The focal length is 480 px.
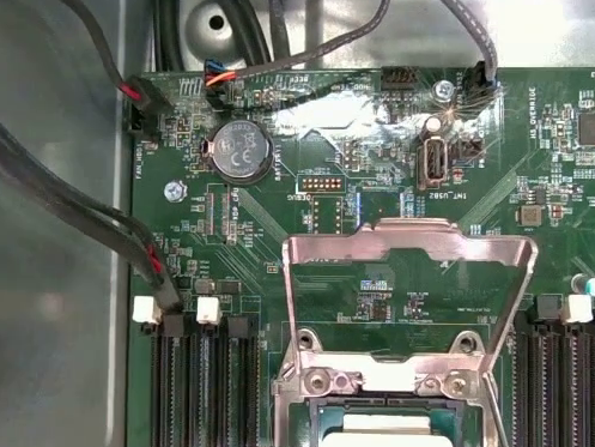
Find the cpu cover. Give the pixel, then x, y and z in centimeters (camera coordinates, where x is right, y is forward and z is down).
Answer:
(410, 242), at (2.6, 11.1, 0.5)

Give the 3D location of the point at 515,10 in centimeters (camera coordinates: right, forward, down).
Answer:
(8.4, 18.1, -8.2)

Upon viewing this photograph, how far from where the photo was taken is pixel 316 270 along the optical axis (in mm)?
165

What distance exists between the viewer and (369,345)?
0.162 metres

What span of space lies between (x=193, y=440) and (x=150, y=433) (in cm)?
1.6

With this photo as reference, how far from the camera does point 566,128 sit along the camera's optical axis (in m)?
0.162

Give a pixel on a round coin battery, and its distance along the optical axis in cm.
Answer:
(242, 148), 16.5 cm

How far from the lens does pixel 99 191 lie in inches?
6.16

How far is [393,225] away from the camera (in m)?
0.108

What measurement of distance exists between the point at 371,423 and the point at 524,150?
106 mm

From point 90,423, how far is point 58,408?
0.065 feet

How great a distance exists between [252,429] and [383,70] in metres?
0.132

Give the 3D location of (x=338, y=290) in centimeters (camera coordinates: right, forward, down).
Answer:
(1.4, 16.4, 2.3)

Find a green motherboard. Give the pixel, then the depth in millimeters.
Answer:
(291,187), 169 millimeters

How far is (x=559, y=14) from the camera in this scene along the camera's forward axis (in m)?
0.179

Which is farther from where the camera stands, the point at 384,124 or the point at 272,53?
the point at 272,53

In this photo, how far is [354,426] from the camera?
0.504ft

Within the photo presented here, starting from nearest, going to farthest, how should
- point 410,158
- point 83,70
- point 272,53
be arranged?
point 83,70 < point 410,158 < point 272,53

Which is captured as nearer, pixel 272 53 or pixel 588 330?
pixel 588 330

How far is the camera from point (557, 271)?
0.519ft
